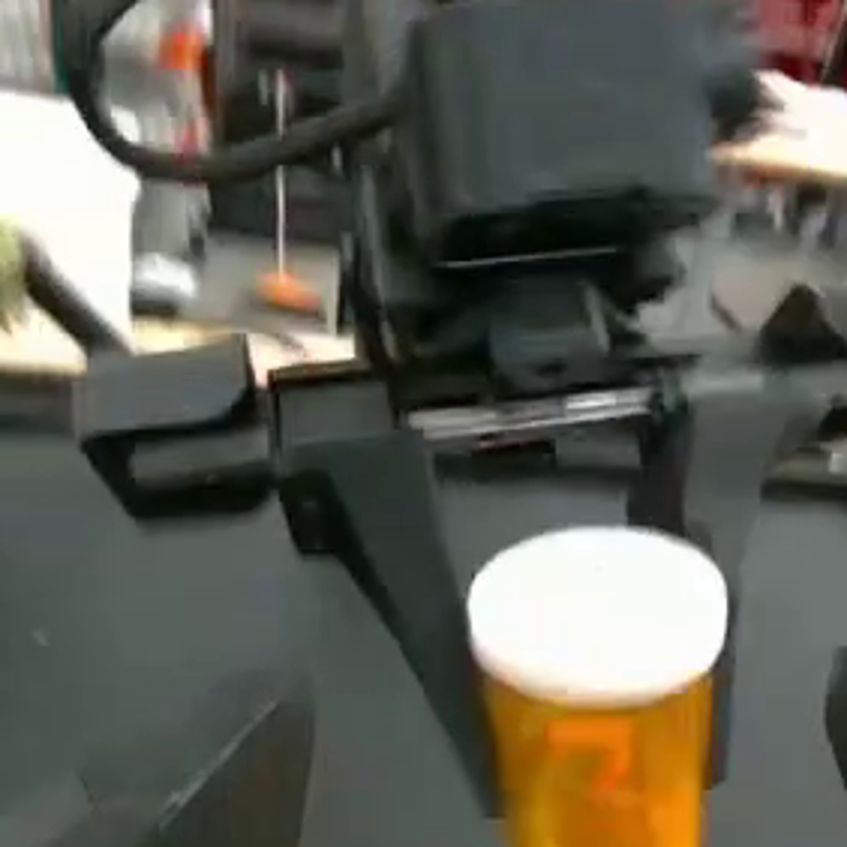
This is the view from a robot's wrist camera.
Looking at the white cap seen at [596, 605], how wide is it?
0.042 meters.
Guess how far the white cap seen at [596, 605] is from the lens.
0.162 meters.
